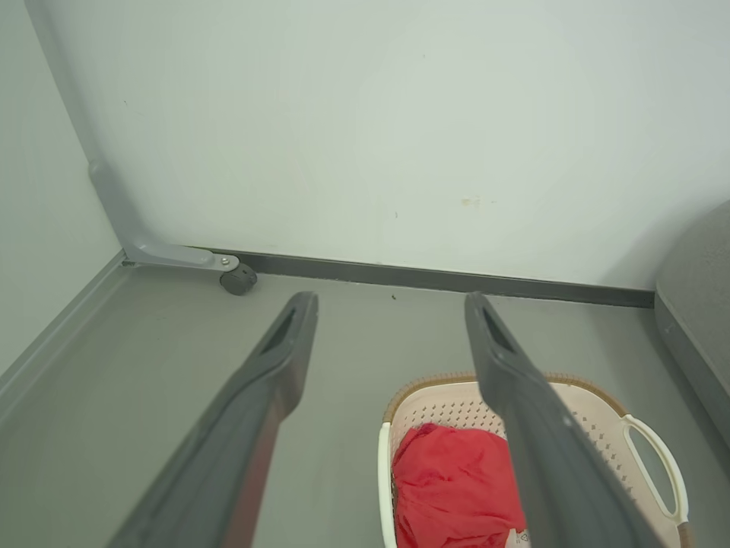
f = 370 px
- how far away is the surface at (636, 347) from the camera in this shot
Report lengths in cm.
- ~66.1 centimeters
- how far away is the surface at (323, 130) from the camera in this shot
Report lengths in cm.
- ~58.8 centimeters
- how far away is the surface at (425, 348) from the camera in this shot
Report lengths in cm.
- ~64.9 centimeters
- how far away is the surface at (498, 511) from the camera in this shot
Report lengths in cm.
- ~40.1 centimeters
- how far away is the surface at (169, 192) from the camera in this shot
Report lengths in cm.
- ~68.4 centimeters
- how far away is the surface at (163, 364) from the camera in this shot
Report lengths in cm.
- ~60.7 centimeters
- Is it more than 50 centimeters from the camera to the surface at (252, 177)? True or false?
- true
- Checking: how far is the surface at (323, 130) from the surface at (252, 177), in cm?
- ~15.5 centimeters
